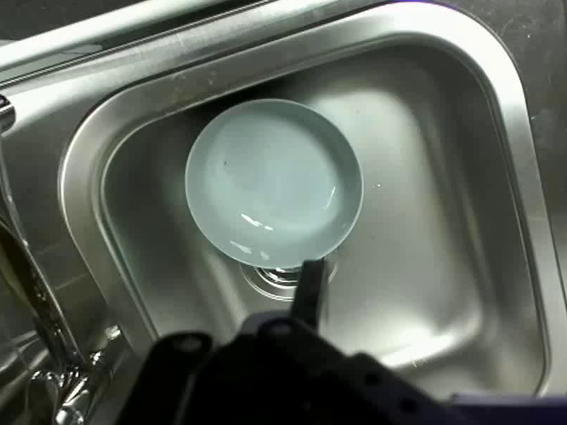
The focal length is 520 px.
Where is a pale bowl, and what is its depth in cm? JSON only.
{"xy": [273, 184], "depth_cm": 57.2}
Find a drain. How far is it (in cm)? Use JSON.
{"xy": [269, 287], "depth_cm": 61.3}
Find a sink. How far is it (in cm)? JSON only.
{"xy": [412, 311], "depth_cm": 64.1}
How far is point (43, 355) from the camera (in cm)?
53.1
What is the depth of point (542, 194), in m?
0.514
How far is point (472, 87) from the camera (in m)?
0.501
